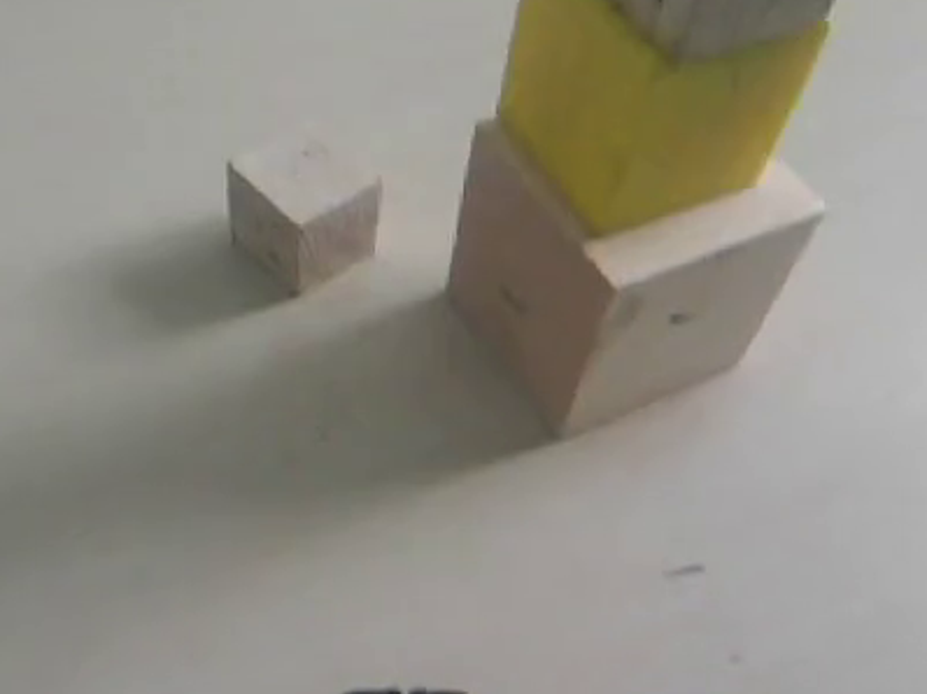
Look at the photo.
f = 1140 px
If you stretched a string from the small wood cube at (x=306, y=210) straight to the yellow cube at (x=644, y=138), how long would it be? Around 12.9 cm, point to point.
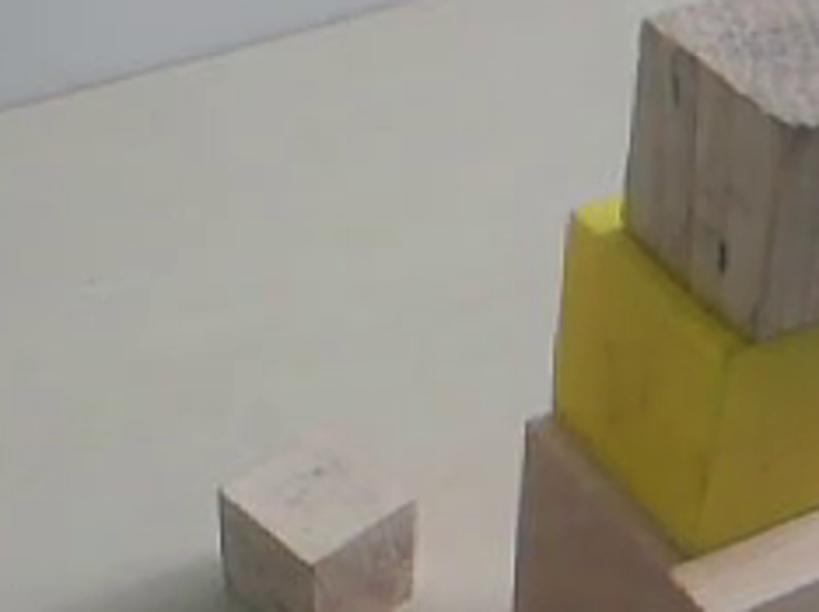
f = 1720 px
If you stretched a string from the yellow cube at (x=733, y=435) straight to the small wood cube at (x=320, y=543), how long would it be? Around 12.9 cm, point to point.
